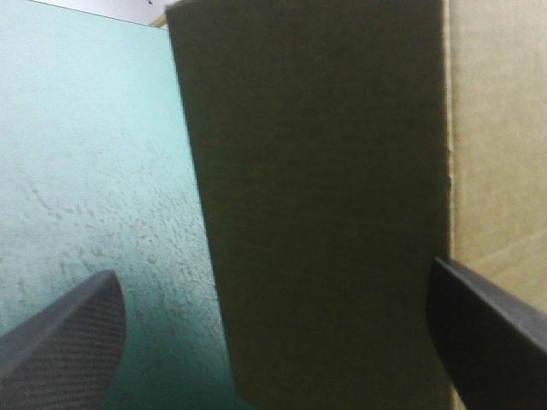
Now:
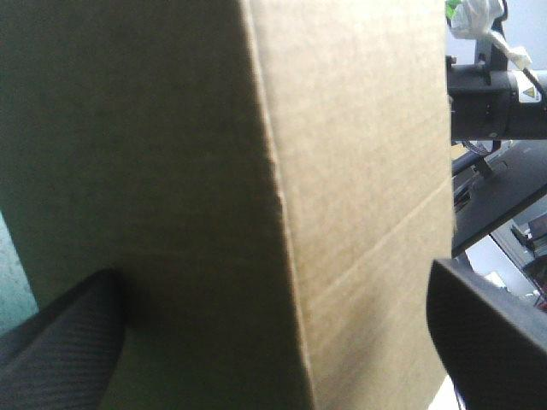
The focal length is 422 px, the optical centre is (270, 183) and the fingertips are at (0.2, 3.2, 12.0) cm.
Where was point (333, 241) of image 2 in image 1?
[491, 222]
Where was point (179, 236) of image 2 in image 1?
[355, 206]
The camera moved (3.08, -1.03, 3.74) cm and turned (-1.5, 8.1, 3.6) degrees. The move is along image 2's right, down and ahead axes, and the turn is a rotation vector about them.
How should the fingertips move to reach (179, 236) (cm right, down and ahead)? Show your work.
Same point in image 1: (355, 206)
Lens distortion: small
With the camera's turn undone = (355, 206) rotated by (1.5, -8.1, -3.6) degrees = (295, 191)
Parallax in x = 295 - 179 = 116 px
Pixels from centre = 295 - 270 = 25 px
Depth = (focal length × move right - pixels from centre × move ahead) / parallax = (422 × 3.08 - 25 × 3.74) / 116 = (1299.76 - 93.5) / 116 = 1206.26 / 116 = 10.4 cm
Right of the camera = (x - centre x) × depth / focal length = (179 - 270) × 10.4 / 422 = -2.2 cm
Down from the camera = (y - centre y) × depth / focal length = (236 - 183) × 10.4 / 422 = 1.3 cm
Offset = (right, down, depth) - fingertips = (-2.2, 1.3, 10.4) - (0.2, 3.2, 12.0) = (-2.4, -1.9, -1.6) cm
Between the fingers? no
